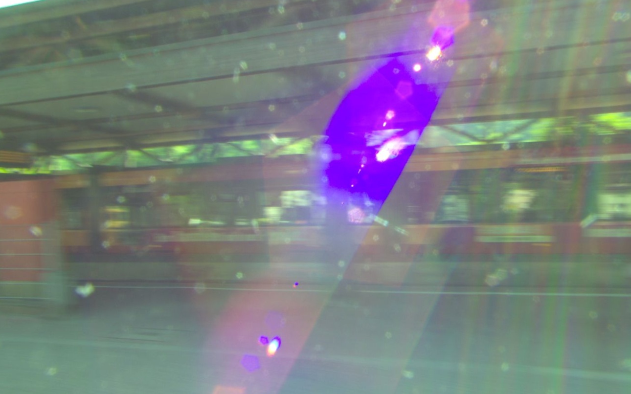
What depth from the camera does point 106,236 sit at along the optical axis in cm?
1803

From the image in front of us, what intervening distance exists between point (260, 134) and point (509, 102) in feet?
51.7

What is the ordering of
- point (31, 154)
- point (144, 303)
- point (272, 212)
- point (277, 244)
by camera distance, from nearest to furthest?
point (144, 303) < point (31, 154) < point (277, 244) < point (272, 212)

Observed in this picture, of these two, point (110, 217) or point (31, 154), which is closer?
point (31, 154)

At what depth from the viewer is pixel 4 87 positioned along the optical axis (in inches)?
267

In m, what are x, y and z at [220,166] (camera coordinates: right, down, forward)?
(-3.26, -0.98, 16.62)

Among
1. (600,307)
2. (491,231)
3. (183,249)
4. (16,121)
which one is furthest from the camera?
(183,249)

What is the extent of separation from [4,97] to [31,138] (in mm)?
4366

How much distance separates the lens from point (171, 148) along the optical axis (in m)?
24.1

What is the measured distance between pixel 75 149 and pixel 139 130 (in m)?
18.3

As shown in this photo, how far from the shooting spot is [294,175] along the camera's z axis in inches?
619

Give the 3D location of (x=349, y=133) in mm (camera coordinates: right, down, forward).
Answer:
(511, -913, 7195)

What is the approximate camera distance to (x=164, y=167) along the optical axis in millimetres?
18197

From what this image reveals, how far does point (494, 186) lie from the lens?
13850 mm

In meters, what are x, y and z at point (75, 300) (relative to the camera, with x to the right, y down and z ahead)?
(-4.10, 1.72, 8.24)

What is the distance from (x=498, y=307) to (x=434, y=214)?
7.56m

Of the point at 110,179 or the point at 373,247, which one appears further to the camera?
the point at 110,179

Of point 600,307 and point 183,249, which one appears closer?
point 600,307

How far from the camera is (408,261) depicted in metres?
12.5

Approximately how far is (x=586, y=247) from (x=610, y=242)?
0.61m

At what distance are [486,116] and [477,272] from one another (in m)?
9.23

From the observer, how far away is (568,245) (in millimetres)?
13265

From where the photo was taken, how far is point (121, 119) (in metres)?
8.86
